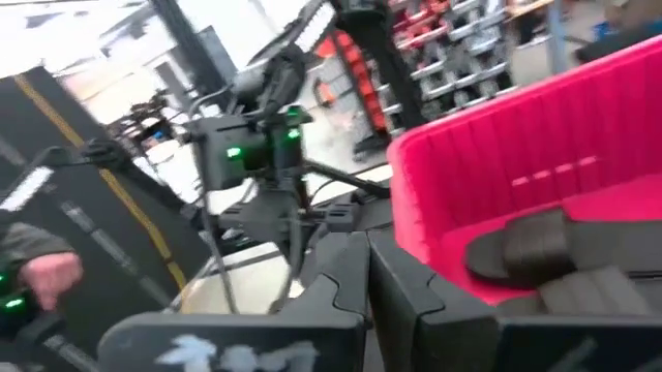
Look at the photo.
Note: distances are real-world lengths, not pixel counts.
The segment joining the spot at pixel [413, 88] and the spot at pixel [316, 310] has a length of 24 inches.
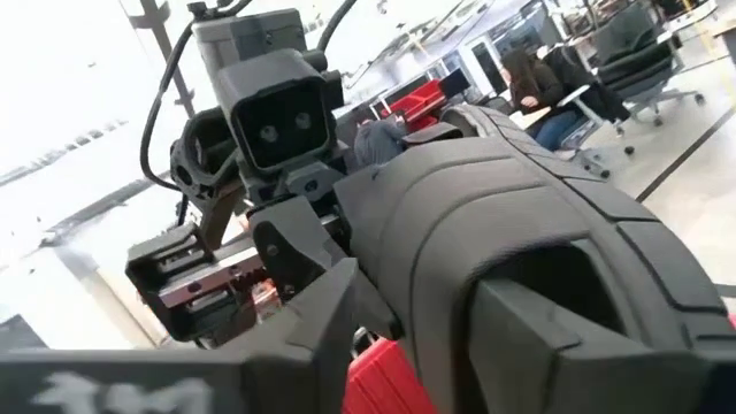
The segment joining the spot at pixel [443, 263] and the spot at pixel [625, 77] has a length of 155 inches.
